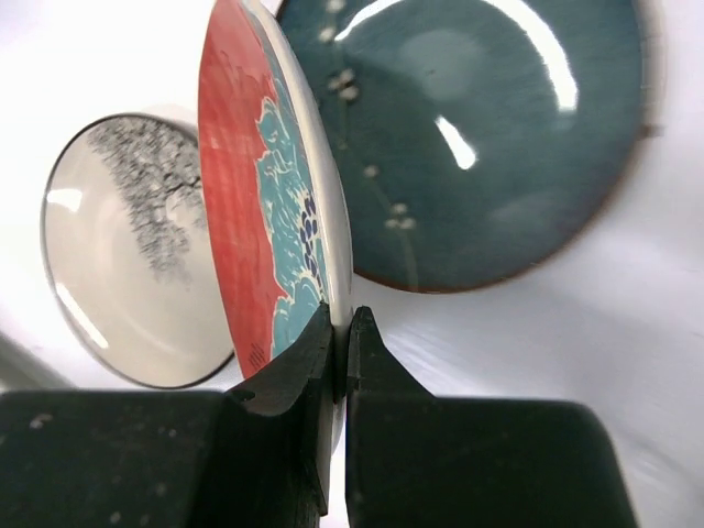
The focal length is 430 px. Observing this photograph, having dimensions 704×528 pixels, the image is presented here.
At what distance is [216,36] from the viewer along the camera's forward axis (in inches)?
7.95

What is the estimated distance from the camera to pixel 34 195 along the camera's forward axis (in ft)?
1.28

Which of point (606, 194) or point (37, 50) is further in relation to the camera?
point (37, 50)

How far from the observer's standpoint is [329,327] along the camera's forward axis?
0.12 m

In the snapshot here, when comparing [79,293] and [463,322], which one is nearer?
[463,322]

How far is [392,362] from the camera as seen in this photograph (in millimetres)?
94

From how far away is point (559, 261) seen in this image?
245 millimetres

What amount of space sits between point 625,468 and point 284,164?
25.8 cm

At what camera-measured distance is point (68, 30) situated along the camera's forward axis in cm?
34.2

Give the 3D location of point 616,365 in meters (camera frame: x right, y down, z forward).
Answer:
(0.145, 0.060, 0.244)

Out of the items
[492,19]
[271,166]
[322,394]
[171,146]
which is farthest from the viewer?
[171,146]

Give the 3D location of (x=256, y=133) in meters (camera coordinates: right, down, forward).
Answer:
(-0.049, -0.060, 0.202)

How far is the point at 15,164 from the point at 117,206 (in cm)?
14.1

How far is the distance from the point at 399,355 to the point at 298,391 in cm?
22.0

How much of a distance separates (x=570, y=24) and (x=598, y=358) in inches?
7.05

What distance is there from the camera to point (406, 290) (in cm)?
25.9

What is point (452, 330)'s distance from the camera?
0.27 meters

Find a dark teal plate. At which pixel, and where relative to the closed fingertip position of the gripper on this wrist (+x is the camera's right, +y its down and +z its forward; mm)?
(484, 133), offset (74, -90, 91)
